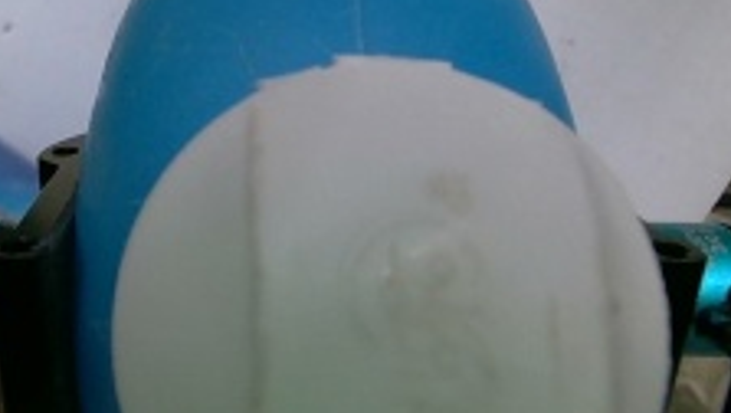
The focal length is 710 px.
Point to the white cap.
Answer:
(395, 316)

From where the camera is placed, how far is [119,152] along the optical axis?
77 millimetres

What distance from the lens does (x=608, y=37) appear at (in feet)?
1.466

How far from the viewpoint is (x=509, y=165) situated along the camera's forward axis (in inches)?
2.65

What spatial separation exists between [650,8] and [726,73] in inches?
2.30

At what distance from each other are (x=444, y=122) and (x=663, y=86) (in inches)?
16.64

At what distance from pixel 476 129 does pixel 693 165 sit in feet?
1.395

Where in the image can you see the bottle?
[322,21]

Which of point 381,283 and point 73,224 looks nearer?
point 381,283

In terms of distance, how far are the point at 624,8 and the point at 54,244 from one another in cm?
43.3

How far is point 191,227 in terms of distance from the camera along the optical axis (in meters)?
0.064

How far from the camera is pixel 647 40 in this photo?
45.0 cm

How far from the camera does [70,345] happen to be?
0.267 ft

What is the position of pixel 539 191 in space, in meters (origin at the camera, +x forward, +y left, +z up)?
(0.067, -0.015, 0.001)

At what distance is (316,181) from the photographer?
62 mm

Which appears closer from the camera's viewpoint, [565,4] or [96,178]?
[96,178]

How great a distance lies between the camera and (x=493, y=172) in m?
0.066

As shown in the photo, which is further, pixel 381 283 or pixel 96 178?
pixel 96 178

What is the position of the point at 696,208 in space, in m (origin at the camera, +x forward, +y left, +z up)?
(0.455, -0.191, 0.000)
